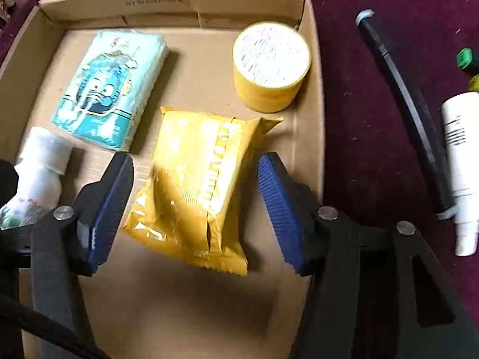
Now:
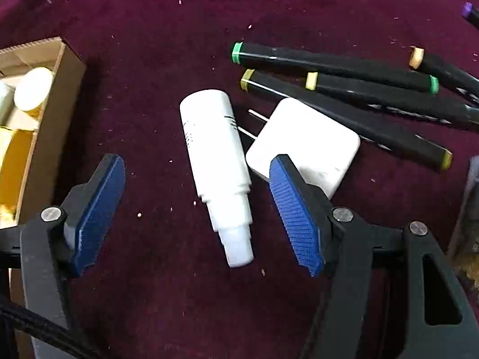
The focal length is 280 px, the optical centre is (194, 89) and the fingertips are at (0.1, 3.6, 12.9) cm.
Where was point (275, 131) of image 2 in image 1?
out of view
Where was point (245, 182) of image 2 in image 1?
out of view
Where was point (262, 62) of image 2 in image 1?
out of view
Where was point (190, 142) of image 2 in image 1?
[461, 142]
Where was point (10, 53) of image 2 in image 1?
out of view
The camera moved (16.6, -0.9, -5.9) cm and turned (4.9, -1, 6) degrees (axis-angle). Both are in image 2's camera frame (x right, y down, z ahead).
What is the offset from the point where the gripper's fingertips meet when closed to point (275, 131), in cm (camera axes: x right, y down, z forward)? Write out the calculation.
Match in image 1: out of view, so can't triangulate
Depth: about 14.0 cm
Right of the camera: about 4.3 cm
Down from the camera: about 2.2 cm
From the fingertips = (right, down, depth) - fingertips = (4.3, 2.2, 14.0) - (0.1, 3.6, 12.9) = (4.2, -1.4, 1.1) cm
Would the fingertips close on that exact spot? maybe
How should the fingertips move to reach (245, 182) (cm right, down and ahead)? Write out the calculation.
Match in image 1: out of view, so can't triangulate
Depth: about 13.6 cm
Right of the camera: about 2.6 cm
Down from the camera: about 4.8 cm
From the fingertips = (right, down, depth) - fingertips = (2.6, 4.8, 13.6) - (0.1, 3.6, 12.9) = (2.5, 1.2, 0.7) cm
Would the fingertips close on that exact spot? maybe
